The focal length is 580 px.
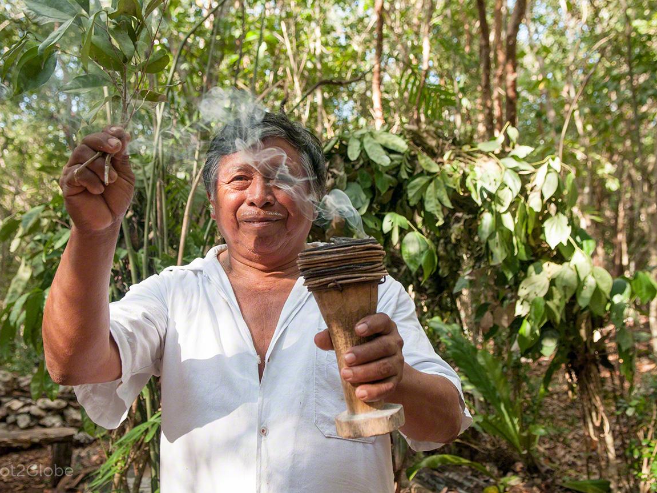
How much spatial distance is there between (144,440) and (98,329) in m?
1.58

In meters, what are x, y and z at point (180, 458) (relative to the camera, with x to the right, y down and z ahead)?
(-0.36, 0.51, 1.40)

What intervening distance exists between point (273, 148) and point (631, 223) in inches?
388

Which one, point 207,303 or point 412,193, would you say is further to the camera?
point 412,193

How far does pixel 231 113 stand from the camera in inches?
64.9

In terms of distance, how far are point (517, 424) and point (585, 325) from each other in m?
1.22

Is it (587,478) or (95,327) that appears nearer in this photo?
(95,327)

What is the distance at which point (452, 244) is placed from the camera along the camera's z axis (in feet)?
11.0

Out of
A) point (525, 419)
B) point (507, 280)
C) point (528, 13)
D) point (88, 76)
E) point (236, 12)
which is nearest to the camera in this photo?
point (88, 76)

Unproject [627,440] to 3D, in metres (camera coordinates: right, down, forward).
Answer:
(2.23, 1.44, 4.36)

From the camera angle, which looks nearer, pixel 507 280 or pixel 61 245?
pixel 61 245

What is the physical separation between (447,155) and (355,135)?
0.50m

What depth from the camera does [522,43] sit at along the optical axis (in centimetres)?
1163

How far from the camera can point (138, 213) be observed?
2.95 metres

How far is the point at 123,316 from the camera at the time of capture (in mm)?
1359

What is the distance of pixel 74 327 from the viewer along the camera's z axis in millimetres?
1184

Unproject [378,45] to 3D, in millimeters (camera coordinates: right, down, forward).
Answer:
(375, -1514, 4388)

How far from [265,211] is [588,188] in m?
7.75

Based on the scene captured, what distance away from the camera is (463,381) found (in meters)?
4.06

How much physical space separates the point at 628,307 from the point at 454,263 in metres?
0.97

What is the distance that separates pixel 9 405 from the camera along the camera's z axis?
7.49 metres

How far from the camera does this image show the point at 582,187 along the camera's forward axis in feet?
30.0

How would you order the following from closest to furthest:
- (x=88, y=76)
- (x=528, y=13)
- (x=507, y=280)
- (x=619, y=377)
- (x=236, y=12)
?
(x=88, y=76) < (x=507, y=280) < (x=619, y=377) < (x=236, y=12) < (x=528, y=13)
